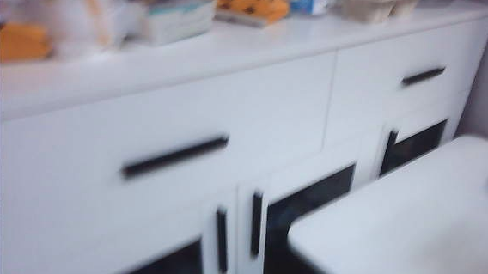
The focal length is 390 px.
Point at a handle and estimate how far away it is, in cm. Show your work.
Position in the image: (153, 164)
Endpoints: (123, 173), (228, 139)
Size in pixels = √((228 - 123)² + (173 - 139)²) = 110 px
True size ≈ 14.6 cm
Distance from the camera = focal length · true size / size in pixels = 390 · 14.6 / 110 = 51.8 cm
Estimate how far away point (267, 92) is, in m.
0.562
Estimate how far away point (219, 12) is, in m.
0.617
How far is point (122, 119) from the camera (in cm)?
43.3
